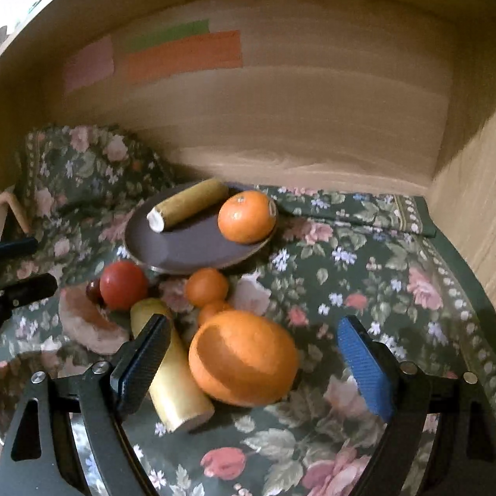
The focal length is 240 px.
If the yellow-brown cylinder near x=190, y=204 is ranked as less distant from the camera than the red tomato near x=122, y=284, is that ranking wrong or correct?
wrong
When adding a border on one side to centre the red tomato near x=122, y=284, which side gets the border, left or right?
left
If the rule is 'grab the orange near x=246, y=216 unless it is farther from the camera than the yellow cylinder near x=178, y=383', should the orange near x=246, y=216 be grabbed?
no
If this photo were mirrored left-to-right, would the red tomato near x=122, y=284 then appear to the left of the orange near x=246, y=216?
no
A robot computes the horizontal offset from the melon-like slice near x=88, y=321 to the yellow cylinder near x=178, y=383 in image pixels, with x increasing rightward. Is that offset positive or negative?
positive
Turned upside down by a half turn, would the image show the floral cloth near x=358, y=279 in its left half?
yes
